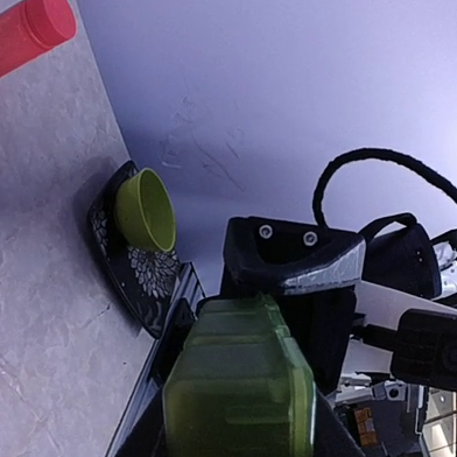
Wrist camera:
How long is a straight line from the fingertips to the red-orange bottle?
Answer:
Close to 30.6 centimeters.
